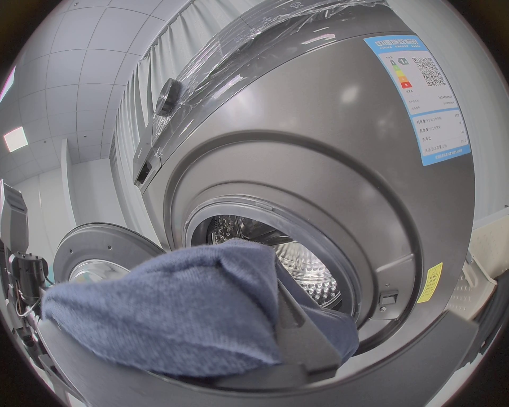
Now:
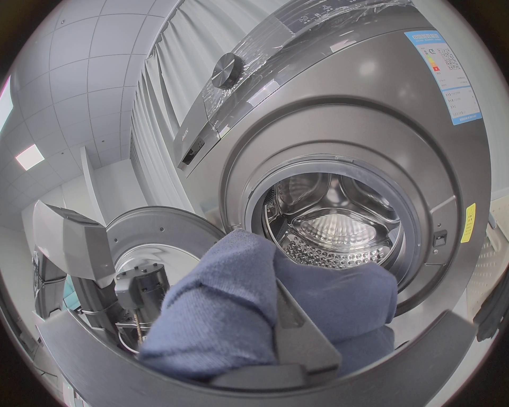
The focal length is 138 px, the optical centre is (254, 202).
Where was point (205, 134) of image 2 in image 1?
[151, 158]
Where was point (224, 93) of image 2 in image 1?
[164, 121]
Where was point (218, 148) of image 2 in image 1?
[160, 175]
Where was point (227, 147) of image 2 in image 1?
[166, 175]
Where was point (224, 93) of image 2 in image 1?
[164, 120]
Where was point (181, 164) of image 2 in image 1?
[137, 182]
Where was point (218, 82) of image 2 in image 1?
[158, 109]
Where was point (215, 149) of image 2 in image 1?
[158, 175]
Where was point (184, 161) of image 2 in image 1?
[139, 180]
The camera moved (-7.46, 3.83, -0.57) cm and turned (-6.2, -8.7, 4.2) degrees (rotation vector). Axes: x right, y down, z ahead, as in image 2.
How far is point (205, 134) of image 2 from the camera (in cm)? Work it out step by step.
In image 1: (151, 158)
Lens distortion: too large to triangulate
Estimated depth ≈ 24.7 cm
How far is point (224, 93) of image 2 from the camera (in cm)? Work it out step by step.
In image 1: (164, 120)
Lens distortion: too large to triangulate
Estimated depth ≈ 18.1 cm
